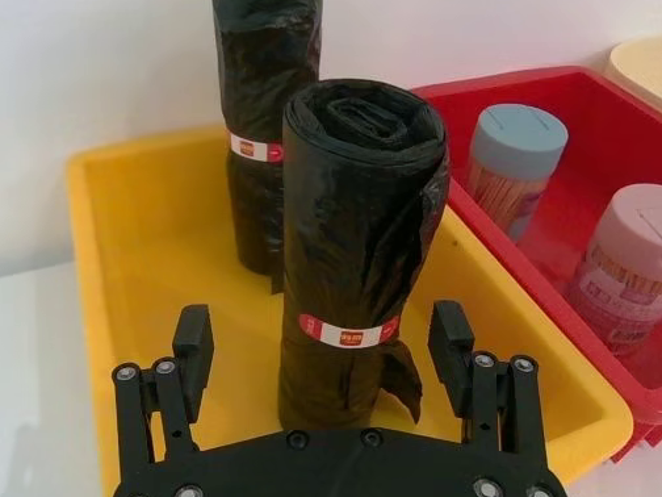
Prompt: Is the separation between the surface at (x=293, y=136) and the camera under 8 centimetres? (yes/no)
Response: no

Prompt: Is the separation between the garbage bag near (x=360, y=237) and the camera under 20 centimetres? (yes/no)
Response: yes

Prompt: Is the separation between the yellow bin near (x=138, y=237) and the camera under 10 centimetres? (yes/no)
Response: no

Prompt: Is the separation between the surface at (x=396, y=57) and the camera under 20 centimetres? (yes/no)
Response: no

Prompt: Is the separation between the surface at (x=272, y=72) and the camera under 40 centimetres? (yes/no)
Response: yes

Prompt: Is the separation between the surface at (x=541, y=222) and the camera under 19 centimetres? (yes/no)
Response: no

